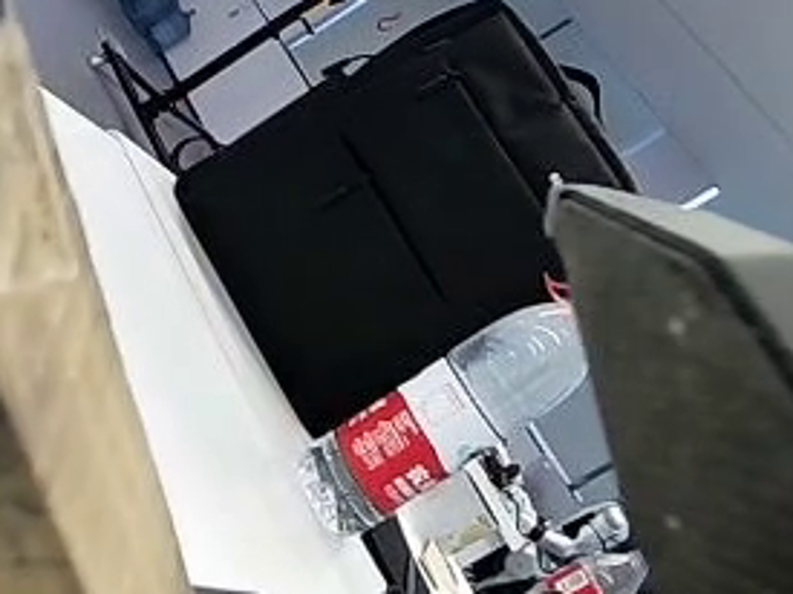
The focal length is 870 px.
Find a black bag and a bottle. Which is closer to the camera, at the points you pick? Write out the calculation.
Black bag: at (370, 232), depth ~ 86.8 cm
Bottle: at (511, 370), depth ~ 71.8 cm
Compare the depths: 71.8 < 86.8
Answer: bottle
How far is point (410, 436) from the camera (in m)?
0.71
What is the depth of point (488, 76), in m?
0.91
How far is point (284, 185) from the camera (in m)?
0.89
